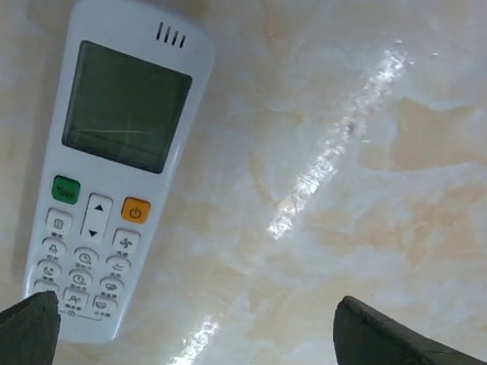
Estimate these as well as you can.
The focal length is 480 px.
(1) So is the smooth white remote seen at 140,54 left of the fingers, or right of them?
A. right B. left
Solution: B.
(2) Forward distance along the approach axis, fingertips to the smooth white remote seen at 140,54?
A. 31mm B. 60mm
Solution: B.
